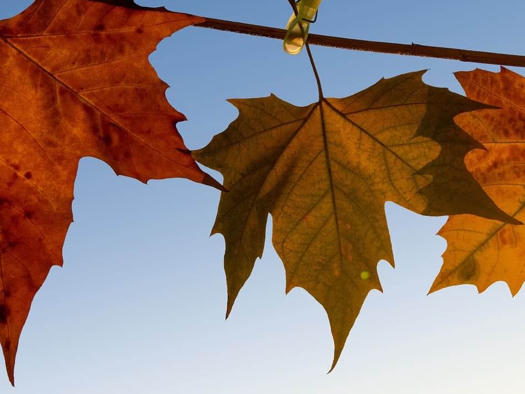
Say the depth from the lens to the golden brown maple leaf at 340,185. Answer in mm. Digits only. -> 524
